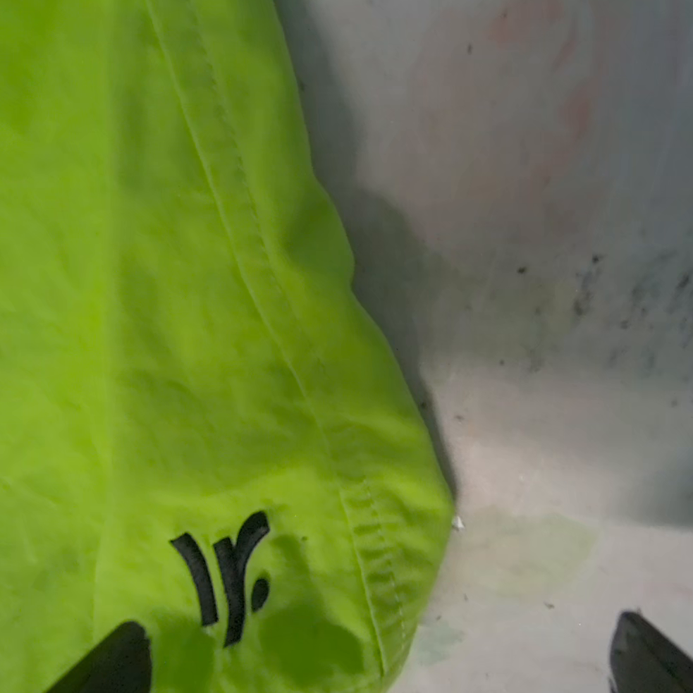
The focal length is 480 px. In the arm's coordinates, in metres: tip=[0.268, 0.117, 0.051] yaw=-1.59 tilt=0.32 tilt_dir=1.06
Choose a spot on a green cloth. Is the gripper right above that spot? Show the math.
Green cloth: pixel (34, 346)
Spot straight below the gripper: (387, 576)
Error right in the picture ~ -0.105 m
Error up in the picture ~ 0.040 m
Picture right, in the arm's axes = (cos(yaw), sin(yaw)) = (cos(-1.59), sin(-1.59)) = (-0.019, -1.000)
Picture up, in the arm's axes = (-sin(yaw), cos(yaw)) = (1.000, -0.019)
Move = error right * picture right + error up * picture up = -0.105 * (-0.019, -1.000) + 0.040 * (1.000, -0.019) = (0.042, 0.104) m
Goal = tip + move = (0.268, 0.117) + (0.042, 0.104) = (0.310, 0.221) m
Length of the move = sqrt(0.042**2 + 0.104**2) = 0.112 m
Lined up (within 0.02 m)? 0.112 >= 0.02, so no
